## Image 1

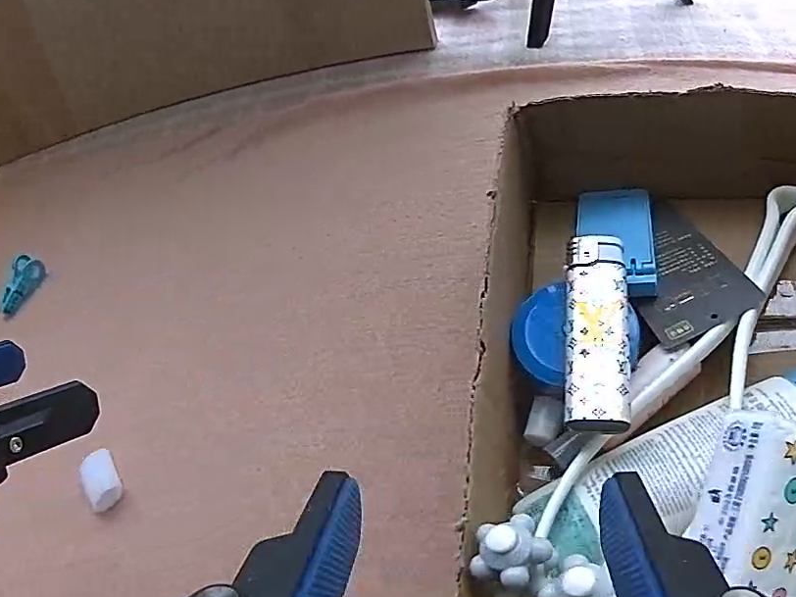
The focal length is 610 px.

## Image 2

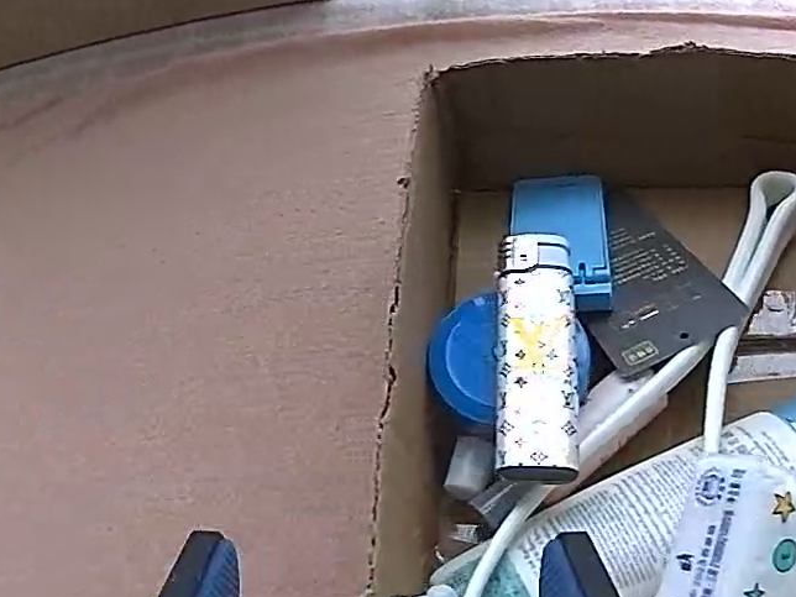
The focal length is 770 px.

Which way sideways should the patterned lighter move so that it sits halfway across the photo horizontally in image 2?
left

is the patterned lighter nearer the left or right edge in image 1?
right

